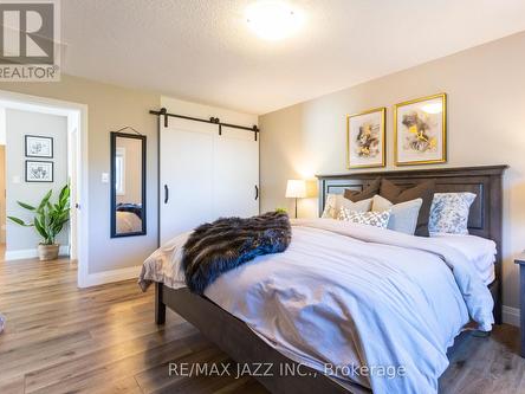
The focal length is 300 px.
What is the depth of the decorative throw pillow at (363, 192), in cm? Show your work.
Edges: (343, 196), (381, 182)
Actual size ≈ 40.7 cm
Size in pixels = √((381 − 343)² + (196 − 182)²) = 40 px
Distance from the camera = focal length × actual size / size in pixels = 300 × 40.7 / 40 = 305.2 cm
